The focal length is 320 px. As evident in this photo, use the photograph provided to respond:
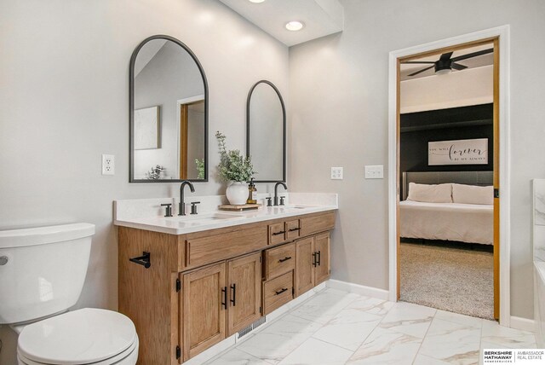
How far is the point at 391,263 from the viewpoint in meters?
2.73

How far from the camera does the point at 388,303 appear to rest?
2703 millimetres

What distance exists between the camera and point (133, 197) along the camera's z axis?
195cm

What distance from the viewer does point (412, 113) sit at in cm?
586

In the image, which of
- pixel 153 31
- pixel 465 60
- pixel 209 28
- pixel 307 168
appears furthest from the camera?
pixel 465 60

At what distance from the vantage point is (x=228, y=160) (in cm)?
258

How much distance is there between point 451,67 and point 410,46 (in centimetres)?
187

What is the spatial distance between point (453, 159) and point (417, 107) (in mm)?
1155

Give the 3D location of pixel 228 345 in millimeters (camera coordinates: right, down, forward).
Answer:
(-272, 1013, 1981)

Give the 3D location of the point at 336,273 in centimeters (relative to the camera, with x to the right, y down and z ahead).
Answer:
(61, 86, 303)

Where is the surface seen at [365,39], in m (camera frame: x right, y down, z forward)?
(0.84, -1.29, 2.88)

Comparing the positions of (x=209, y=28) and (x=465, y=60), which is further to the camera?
(x=465, y=60)

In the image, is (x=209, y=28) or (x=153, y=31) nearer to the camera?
(x=153, y=31)

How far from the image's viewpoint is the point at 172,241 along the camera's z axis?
156cm

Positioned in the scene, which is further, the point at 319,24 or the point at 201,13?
the point at 319,24

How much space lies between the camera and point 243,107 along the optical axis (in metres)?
2.77

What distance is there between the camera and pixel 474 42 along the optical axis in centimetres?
240

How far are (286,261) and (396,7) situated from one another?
91.1 inches

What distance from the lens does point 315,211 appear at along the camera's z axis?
2668 mm

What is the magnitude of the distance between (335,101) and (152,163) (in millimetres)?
1799

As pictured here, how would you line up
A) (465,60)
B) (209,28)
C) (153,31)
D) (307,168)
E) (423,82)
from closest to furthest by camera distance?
(153,31) → (209,28) → (307,168) → (465,60) → (423,82)

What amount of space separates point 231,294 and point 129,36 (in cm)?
166

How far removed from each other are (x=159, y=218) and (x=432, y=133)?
18.3 ft
